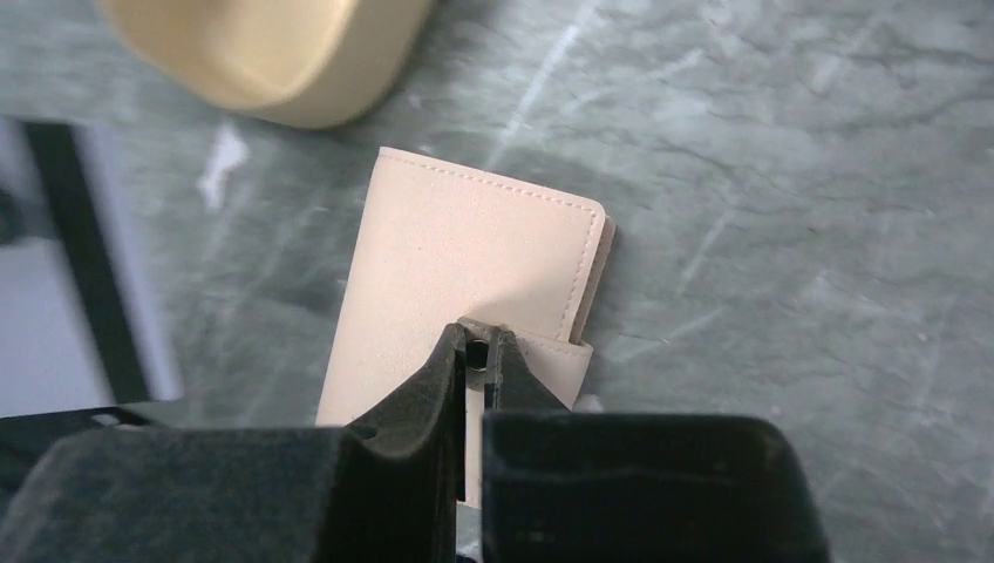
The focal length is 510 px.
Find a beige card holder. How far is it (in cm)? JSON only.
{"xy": [481, 245], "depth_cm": 15.4}
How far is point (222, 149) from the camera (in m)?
0.210
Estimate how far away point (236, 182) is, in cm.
21.0
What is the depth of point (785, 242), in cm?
15.5
